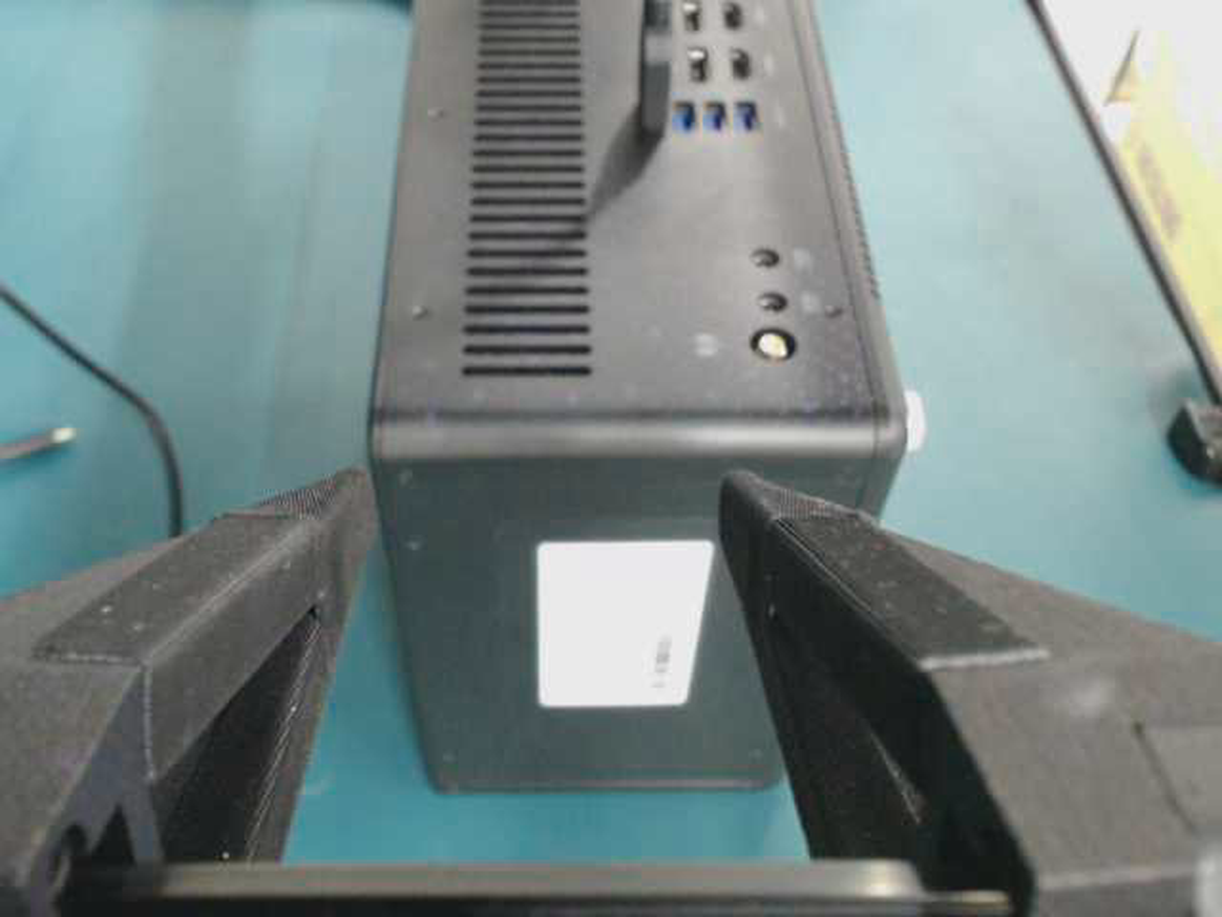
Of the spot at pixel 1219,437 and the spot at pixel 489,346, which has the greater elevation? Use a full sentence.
The one that's higher is the spot at pixel 489,346.
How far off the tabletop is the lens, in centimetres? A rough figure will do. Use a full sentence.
The camera is 39 cm above the tabletop.
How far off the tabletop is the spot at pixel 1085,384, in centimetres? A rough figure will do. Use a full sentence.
Relative to the tabletop, the height of the spot at pixel 1085,384 is 0 cm.
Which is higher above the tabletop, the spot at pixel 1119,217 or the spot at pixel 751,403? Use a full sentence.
Of the spot at pixel 1119,217 and the spot at pixel 751,403, the spot at pixel 751,403 is higher.
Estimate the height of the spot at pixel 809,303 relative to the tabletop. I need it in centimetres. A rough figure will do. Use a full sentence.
Measured up from the tabletop, the spot at pixel 809,303 is at 19 cm.
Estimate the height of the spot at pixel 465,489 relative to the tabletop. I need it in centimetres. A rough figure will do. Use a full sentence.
Measured up from the tabletop, the spot at pixel 465,489 is at 17 cm.
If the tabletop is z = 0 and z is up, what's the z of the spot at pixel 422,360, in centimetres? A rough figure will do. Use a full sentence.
The spot at pixel 422,360 is 19 cm above the tabletop.
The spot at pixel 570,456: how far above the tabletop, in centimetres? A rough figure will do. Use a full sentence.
Relative to the tabletop, the height of the spot at pixel 570,456 is 18 cm.
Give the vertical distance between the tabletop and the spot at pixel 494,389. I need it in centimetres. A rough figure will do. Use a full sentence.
The spot at pixel 494,389 is 19 cm above the tabletop.
